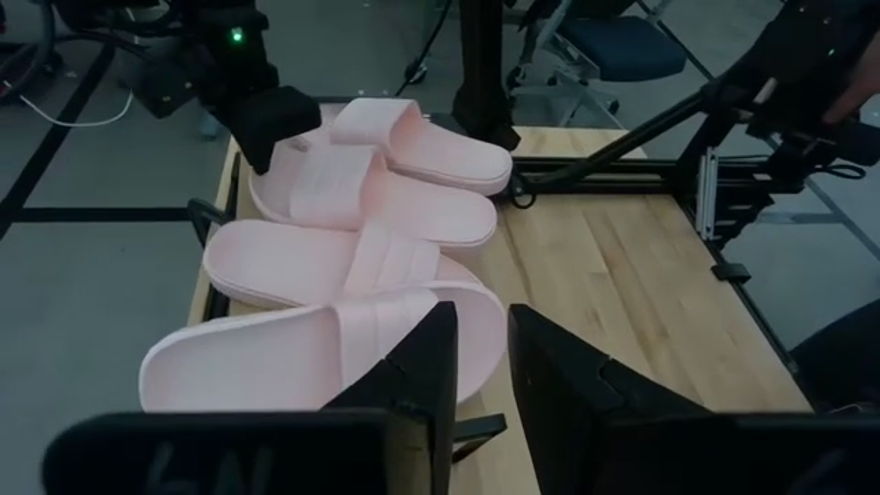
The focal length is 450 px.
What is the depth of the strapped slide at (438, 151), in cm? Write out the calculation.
Physical size ≈ 20.0 cm
Endpoints: (345, 108), (506, 182)
Apparent size = √((506 − 345)² + (182 − 108)²) = 177 px
Depth = focal length × physical size / apparent size = 450 × 20.0 / 177 = 50.8 cm
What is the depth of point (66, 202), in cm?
164.1
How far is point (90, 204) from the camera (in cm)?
165.2
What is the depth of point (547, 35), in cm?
214.8
